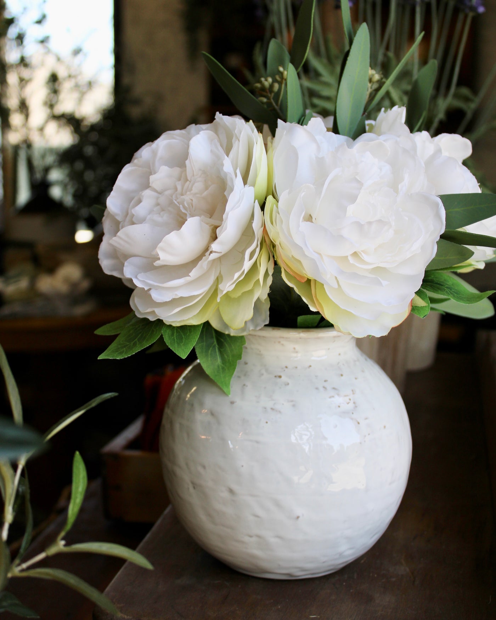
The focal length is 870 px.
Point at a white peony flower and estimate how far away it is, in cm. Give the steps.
Location: (352, 224)
Opposite edges: (315, 118), (387, 330)
Span in the image = √((387 - 315)² + (330 - 118)²) = 224 px
Real span ≈ 14.2 cm
Distance from the camera = focal length × real span / span in the image = 870 × 14.2 / 224 = 55.2 cm
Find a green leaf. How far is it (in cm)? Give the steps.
Location: (353, 84)
Opposite edges: (344, 135), (364, 23)
Span in the image = √((364 - 344)² + (135 - 23)²) = 114 px
Real span ≈ 7.9 cm
Distance from the camera = focal length × real span / span in the image = 870 × 7.9 / 114 = 60.3 cm
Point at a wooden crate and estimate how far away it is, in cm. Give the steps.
Location: (133, 478)
Opposite edges: (124, 429), (140, 522)
Span in the image = √((140 - 124)² + (522 - 429)²) = 94 px
Real span ≈ 9.7 cm
Distance from the camera = focal length × real span / span in the image = 870 × 9.7 / 94 = 89.8 cm
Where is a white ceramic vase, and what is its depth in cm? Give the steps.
Location: (287, 454)
Opposite edges: (194, 537), (382, 372)
Span in the image = √((382 - 194)² + (537 - 372)²) = 250 px
Real span ≈ 17.4 cm
Distance from the camera = focal length × real span / span in the image = 870 × 17.4 / 250 = 60.6 cm
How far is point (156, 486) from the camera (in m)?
0.895
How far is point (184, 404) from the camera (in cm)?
62.2
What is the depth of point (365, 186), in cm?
54.9
